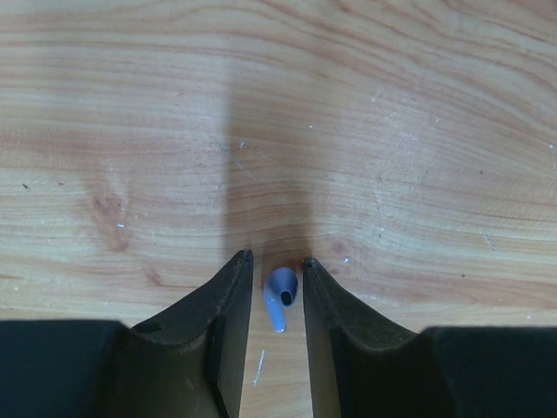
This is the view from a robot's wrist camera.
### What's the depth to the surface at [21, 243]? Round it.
15 cm

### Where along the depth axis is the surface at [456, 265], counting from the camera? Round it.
15 cm

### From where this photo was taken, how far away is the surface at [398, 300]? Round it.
16 cm

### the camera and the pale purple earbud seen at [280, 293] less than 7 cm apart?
no

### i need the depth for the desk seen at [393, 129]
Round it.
13 cm

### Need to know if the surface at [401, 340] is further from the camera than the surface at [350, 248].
no

